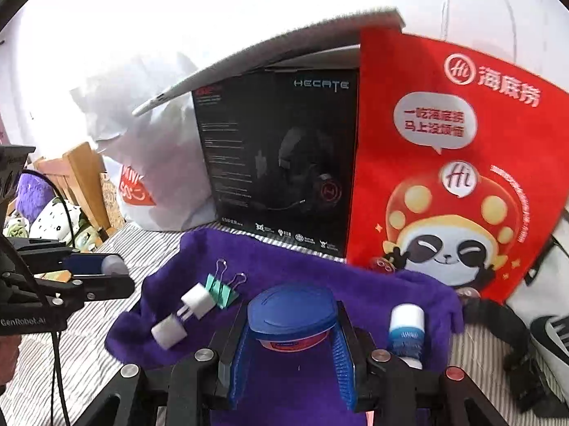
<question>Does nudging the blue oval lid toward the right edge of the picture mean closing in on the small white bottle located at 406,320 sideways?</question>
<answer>yes</answer>
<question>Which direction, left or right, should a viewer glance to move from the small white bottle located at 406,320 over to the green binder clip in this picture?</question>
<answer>left</answer>
